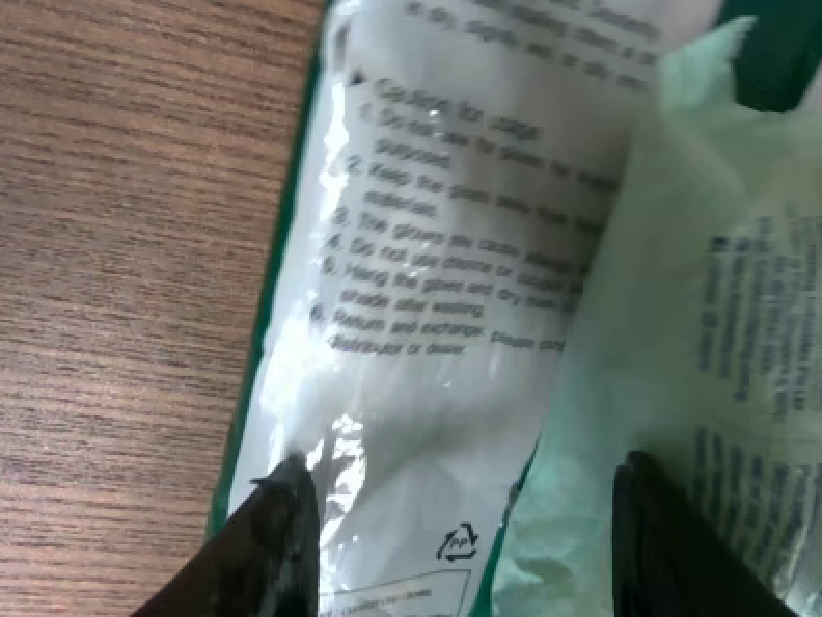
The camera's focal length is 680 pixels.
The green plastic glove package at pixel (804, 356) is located 4.7 cm from the end effector's fingertips.
